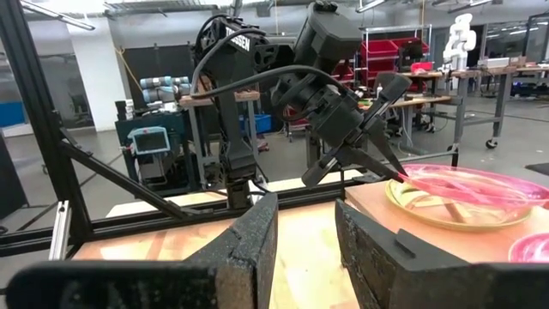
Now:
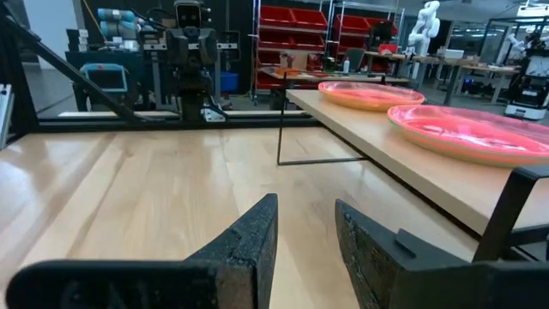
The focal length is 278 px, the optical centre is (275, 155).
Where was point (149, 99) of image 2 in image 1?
[189, 149]
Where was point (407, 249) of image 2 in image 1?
on the gripper
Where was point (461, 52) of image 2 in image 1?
[506, 60]
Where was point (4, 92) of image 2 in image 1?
[62, 209]
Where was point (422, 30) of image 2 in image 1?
[457, 45]
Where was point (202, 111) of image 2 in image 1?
[249, 197]
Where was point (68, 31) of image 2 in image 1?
[116, 103]
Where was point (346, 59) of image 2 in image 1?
[379, 86]
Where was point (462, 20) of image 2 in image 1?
[496, 21]
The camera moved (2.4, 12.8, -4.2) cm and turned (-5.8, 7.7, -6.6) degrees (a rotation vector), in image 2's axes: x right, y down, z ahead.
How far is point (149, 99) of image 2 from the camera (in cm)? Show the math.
Match in image 1: (189, 149)
Lens distortion: small
Corrected for the turn = (189, 149) rotated by (5.8, -7.7, 6.6) degrees = (148, 107)
Disparity in y = 107 - 99 = 8 px, too small to triangulate
Depth ≈ 269.0 cm
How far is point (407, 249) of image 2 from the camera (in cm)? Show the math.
Match in image 1: it moves with the camera, so can't triangulate
Depth ≈ 6.3 cm
